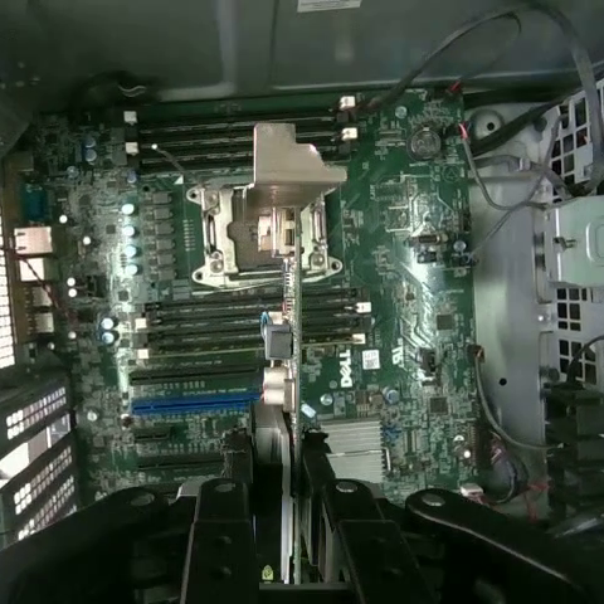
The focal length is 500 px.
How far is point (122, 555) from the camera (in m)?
0.093
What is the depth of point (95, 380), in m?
0.347
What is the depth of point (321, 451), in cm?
13.9
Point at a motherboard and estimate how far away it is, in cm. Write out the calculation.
Location: (166, 279)
Opposite edges: (66, 310), (470, 292)
Size in pixels = sqrt((470 - 66)^2 + (310 - 292)^2) = 404 px
True size: about 28.0 cm
Depth = focal length * true size / size in pixels = 500 * 28.0 / 404 = 34.7 cm
